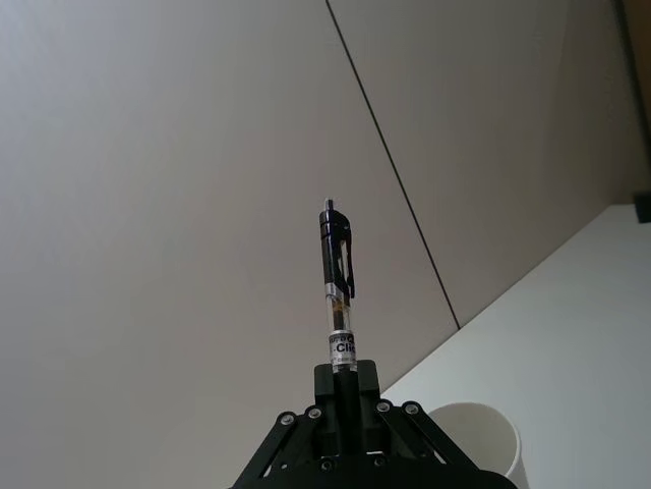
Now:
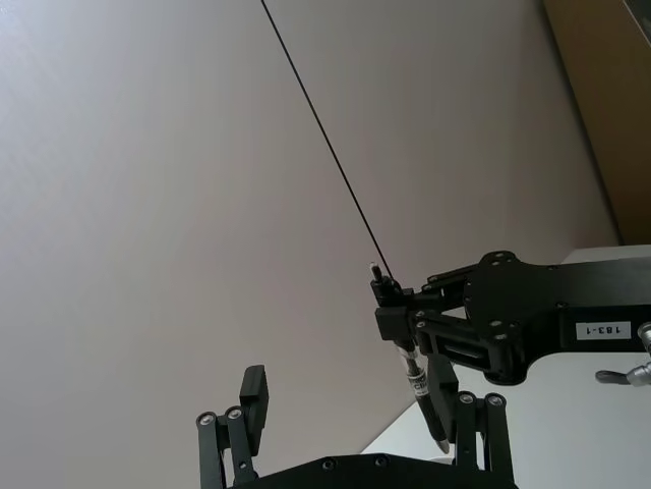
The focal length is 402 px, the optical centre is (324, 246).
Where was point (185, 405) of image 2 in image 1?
[217, 326]
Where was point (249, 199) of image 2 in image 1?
[286, 123]
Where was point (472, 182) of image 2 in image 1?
[520, 119]
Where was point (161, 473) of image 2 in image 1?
[194, 386]
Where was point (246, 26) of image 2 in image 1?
out of view
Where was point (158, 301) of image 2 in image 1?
[192, 223]
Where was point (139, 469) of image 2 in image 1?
[175, 381]
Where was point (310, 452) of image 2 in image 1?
hidden
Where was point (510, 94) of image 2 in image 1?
[575, 19]
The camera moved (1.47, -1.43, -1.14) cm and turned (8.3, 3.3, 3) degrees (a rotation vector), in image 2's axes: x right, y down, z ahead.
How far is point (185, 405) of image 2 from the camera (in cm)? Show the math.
Same point in image 1: (217, 326)
Lens distortion: small
Without the rotation = (217, 326) rotated by (-8.3, -3.3, -3) degrees = (193, 397)
Disparity in x = 193 − 185 = 8 px, too small to triangulate
Depth by eye ≈ 48.4 cm
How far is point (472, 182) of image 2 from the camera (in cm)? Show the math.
Same point in image 1: (520, 119)
Lens distortion: small
Without the rotation = (520, 119) rotated by (-8.3, -3.3, -3) degrees = (481, 174)
Disparity in x = 481 − 472 = 9 px, too small to triangulate
Depth by eye ≈ 74.3 cm
